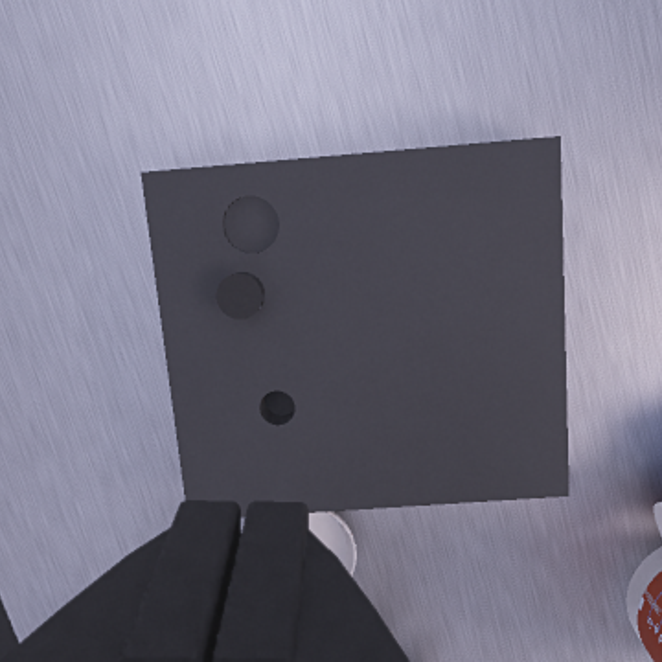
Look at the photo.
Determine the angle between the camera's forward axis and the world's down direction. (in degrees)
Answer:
11
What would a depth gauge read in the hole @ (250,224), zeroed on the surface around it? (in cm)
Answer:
0.3
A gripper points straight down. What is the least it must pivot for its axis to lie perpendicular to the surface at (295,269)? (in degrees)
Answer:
0
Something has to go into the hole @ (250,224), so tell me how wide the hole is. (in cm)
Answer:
2.4
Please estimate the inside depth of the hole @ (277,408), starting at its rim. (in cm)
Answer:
1.5
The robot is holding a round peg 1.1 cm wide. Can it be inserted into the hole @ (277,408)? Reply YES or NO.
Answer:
YES
